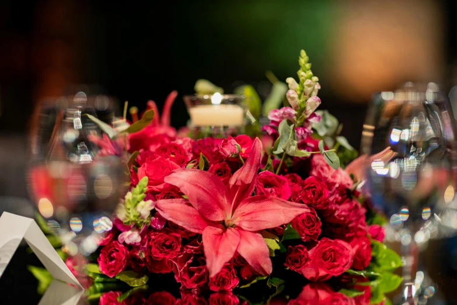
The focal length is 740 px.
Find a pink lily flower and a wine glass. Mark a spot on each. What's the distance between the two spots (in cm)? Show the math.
Pink lily flower: at (229, 212), depth ≈ 73.2 cm
Wine glass: at (74, 177), depth ≈ 77.8 cm
Offset across the image ≈ 16.5 cm
Depth offset = 77.8 - 73.2 = 4.6 cm
Total distance = √(offset across the image² + depth offset²) = √(16.5² + 4.6²) = 17.1 cm
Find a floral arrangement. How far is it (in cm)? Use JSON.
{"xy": [249, 209], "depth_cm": 72.7}
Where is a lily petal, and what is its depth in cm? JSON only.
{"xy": [266, 212], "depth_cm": 71.7}
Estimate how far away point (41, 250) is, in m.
0.738
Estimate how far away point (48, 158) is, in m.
0.802
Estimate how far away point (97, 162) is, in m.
0.769
